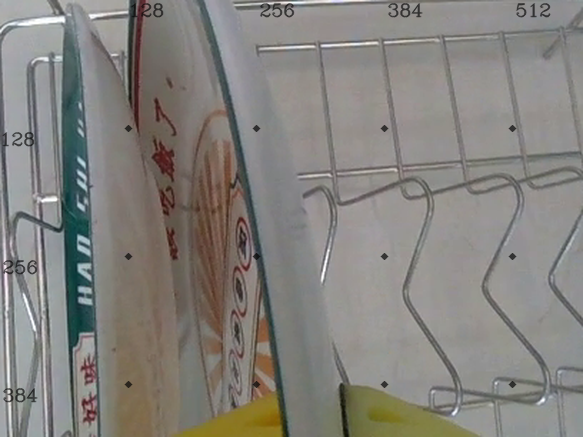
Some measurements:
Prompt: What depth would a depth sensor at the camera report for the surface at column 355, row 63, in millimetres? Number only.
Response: 286

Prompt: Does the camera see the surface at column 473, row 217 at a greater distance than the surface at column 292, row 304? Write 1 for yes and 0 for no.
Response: 1

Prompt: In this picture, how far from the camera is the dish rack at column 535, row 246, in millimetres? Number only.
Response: 279

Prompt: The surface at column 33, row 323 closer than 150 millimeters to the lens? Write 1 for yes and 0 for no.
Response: 0

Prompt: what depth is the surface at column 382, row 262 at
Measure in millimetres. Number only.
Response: 273

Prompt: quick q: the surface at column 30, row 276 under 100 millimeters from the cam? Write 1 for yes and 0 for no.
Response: 0

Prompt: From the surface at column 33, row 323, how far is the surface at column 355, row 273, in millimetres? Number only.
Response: 150

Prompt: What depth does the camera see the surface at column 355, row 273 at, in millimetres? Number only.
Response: 272

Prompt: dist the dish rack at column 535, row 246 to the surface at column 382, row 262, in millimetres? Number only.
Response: 80

